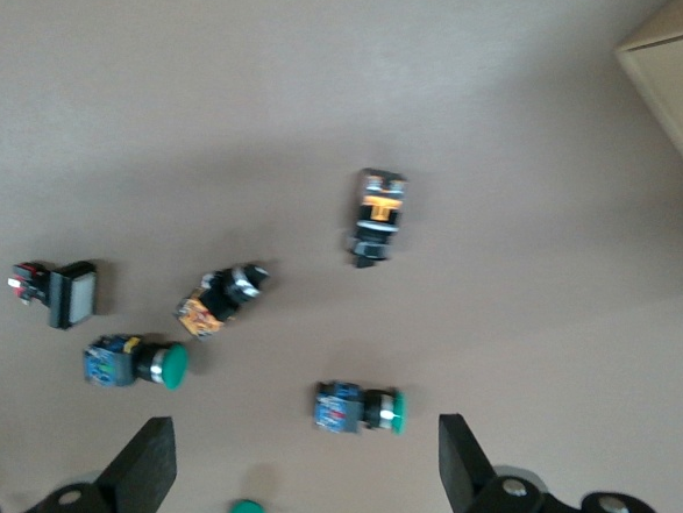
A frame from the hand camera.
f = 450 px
distance camera the spot at pixel (x=390, y=175)
In mm, please. Roughly is fine. Spell it out. Three hundred forty-two millimetres.
Find the distance between the spot at pixel (x=211, y=9) and the camera. In mm, please. Roughly is fine. Spell it out. Three hundred twenty-two millimetres.
Of the spot at pixel (x=193, y=8) and the spot at pixel (x=241, y=384), which lies nearer to the camera? The spot at pixel (x=193, y=8).
How far is the spot at pixel (x=11, y=45) from me, looking through this camera? In mm, please. Roughly is fine. Spell it out. Three hundred twenty-six millimetres.
At what distance from the camera does the spot at pixel (x=491, y=31) appear? In mm, please. Roughly is fine. Spell it out. Three hundred twenty-nine millimetres.
Next, the distance between the spot at pixel (x=11, y=45) and the spot at pixel (x=491, y=31). In mm, please. Roughly is fine. Spell it out. Three hundred fifty-three millimetres.
The spot at pixel (x=604, y=102) is how far from the camera? In mm, please. Roughly is fine. Spell it out. Three hundred forty-four millimetres.
